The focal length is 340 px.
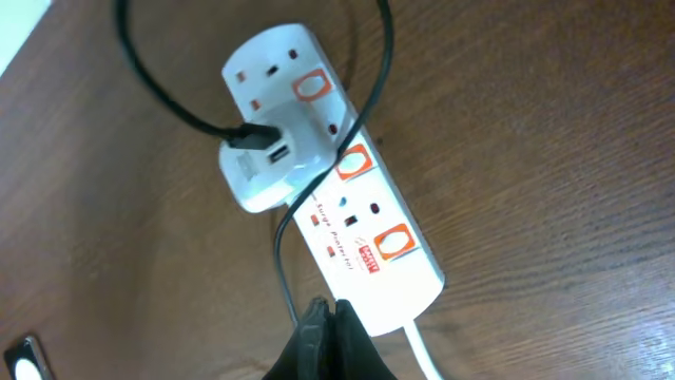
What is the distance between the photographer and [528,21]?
0.188 meters

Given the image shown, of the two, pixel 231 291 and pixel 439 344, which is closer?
pixel 439 344

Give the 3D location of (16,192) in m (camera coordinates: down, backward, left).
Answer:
(0.004, -0.396, 0.372)

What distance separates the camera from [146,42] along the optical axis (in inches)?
11.74

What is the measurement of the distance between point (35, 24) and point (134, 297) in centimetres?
29.5

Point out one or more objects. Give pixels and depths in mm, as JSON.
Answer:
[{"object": "white plug", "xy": [270, 158], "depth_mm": 190}]

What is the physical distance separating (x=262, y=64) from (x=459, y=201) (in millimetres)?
154

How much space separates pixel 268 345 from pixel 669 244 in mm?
267

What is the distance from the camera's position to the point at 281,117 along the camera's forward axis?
0.186 metres

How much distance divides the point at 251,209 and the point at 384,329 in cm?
11.1

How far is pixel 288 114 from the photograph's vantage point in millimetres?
186

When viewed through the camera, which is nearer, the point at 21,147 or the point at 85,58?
the point at 85,58

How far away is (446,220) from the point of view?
0.704ft

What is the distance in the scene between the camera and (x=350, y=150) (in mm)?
210

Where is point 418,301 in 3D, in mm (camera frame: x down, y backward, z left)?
(66, -201, -49)

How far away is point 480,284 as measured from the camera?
0.690 ft

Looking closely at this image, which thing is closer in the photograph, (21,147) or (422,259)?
(422,259)

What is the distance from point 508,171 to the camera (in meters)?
0.199
